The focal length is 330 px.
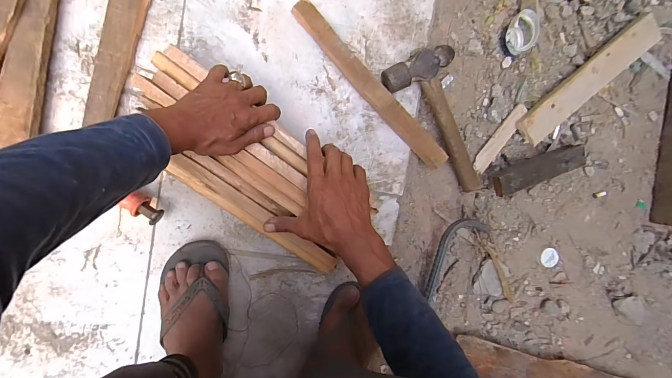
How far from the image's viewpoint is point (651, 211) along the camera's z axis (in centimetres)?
70.8

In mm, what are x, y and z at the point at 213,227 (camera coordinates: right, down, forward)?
(-192, 59, 503)

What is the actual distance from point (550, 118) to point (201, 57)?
627 mm

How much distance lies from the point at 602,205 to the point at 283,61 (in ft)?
2.301

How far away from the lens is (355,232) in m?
0.400

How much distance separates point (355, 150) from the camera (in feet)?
1.756

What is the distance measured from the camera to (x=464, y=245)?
0.635 metres

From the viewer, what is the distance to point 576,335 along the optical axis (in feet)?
2.276

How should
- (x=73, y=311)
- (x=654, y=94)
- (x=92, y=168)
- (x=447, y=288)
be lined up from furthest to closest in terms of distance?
(x=654, y=94), (x=447, y=288), (x=73, y=311), (x=92, y=168)

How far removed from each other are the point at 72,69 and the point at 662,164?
1080mm

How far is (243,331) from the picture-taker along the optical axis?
51.9cm

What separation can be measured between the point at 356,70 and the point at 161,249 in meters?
0.407

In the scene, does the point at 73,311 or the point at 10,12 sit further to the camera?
the point at 73,311

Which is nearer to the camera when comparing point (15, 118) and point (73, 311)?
point (15, 118)

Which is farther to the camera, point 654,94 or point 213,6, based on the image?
point 654,94

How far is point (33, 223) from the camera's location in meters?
0.222

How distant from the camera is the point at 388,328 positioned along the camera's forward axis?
37.7 cm

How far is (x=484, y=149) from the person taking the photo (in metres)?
0.631

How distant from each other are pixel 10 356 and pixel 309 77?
608 mm

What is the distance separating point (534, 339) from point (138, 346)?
735 mm

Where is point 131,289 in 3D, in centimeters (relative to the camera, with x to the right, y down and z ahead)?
(-31.4, 15.4, 49.2)

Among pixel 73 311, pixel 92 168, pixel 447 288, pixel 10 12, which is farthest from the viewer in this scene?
pixel 447 288

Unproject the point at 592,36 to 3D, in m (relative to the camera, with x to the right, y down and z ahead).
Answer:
(0.514, -0.307, 0.673)
